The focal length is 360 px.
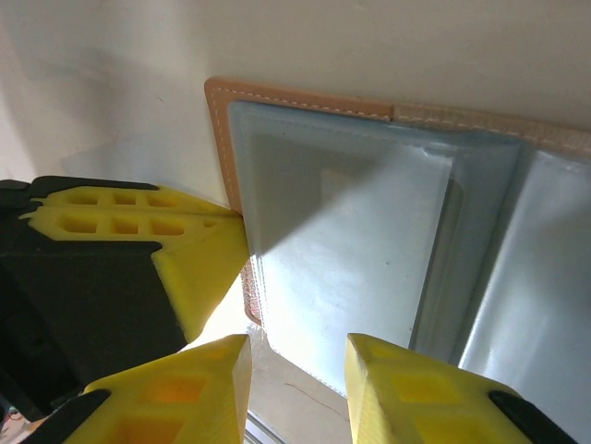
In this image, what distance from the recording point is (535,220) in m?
0.07

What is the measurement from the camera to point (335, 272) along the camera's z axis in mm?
101

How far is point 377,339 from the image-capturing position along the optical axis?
0.09 metres

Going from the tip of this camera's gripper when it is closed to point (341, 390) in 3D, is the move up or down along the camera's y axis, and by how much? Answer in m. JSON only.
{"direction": "down", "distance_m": 0.026}

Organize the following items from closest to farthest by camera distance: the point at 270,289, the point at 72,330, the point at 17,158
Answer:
the point at 72,330
the point at 270,289
the point at 17,158

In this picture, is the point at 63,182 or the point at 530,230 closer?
the point at 530,230

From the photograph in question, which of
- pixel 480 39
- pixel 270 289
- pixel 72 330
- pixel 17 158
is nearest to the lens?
pixel 480 39

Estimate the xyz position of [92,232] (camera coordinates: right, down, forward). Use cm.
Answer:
(-6.0, 0.3, 10.8)

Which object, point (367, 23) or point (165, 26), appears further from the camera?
point (165, 26)

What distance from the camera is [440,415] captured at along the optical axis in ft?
0.19

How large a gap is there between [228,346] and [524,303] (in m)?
0.07

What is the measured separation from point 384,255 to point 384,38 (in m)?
0.05

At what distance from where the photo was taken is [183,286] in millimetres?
104

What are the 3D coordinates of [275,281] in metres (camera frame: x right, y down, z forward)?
(-0.006, 0.020, 0.123)

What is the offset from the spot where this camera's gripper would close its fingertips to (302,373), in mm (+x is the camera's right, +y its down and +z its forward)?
(3, 34, 69)

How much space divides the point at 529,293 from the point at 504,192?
0.88 inches

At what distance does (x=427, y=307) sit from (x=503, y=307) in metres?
0.02

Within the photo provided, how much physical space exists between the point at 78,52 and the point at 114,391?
0.474ft

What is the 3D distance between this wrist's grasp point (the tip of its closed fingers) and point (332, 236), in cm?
3.1

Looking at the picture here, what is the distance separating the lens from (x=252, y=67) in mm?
98

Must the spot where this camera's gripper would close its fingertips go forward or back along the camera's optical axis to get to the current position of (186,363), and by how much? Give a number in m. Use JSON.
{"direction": "back", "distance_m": 0.021}

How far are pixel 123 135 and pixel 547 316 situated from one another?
0.539 ft

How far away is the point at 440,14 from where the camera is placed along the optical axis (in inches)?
2.58

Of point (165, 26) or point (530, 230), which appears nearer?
point (530, 230)

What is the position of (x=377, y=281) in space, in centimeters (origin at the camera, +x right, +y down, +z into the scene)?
(2.1, 1.5, 9.3)

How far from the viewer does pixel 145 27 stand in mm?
117

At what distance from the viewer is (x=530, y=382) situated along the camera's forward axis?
82mm
